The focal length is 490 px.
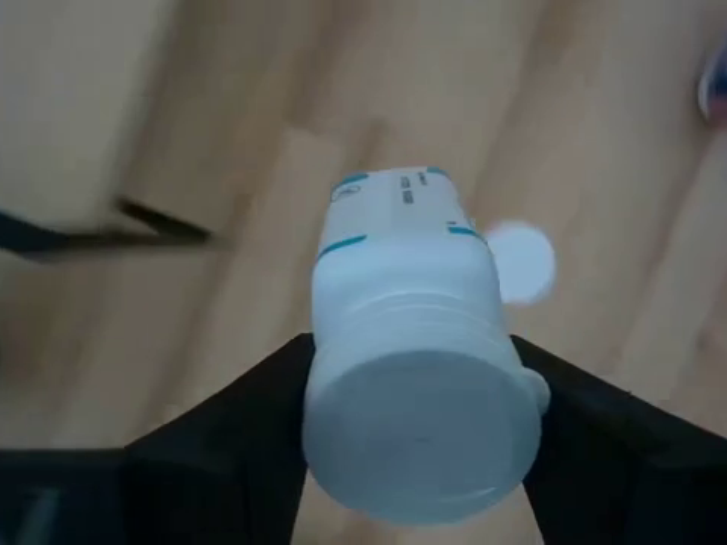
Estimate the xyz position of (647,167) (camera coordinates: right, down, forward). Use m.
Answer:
(0.192, -0.071, 0.327)

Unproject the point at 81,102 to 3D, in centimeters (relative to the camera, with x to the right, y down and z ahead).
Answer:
(-18.4, -11.1, 32.1)

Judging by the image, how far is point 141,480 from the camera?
0.118ft

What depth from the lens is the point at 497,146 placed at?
1.066 feet

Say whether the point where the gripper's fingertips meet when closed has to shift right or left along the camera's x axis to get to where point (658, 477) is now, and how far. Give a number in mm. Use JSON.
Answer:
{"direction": "right", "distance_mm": 23}

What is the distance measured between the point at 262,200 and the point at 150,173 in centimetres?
7.6

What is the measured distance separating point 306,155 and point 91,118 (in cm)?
14.2

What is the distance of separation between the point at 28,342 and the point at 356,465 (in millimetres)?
340

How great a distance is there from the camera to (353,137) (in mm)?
324

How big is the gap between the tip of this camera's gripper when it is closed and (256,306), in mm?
237

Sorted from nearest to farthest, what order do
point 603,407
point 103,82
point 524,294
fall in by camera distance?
point 603,407
point 524,294
point 103,82

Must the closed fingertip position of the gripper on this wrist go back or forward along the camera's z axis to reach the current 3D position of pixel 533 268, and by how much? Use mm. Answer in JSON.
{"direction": "forward", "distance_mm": 155}

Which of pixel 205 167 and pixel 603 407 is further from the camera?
pixel 205 167

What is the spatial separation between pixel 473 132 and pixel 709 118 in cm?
16.0

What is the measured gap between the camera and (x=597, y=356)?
0.336 metres

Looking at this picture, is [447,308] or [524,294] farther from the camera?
[524,294]

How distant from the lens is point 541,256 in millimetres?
264

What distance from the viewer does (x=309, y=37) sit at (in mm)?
319

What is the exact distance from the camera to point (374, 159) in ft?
1.065

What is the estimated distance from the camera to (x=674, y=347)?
0.336 m

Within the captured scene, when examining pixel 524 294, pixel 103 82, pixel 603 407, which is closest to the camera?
pixel 603 407

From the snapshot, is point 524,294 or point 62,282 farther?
point 62,282

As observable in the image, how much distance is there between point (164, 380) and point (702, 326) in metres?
0.373

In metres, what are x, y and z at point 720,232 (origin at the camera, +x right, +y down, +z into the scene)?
(0.245, -0.028, 0.330)

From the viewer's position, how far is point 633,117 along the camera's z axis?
1.064 feet

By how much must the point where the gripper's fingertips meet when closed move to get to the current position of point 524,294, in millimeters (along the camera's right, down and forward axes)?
(76, -8, 155)

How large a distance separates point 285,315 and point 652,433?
0.930 ft
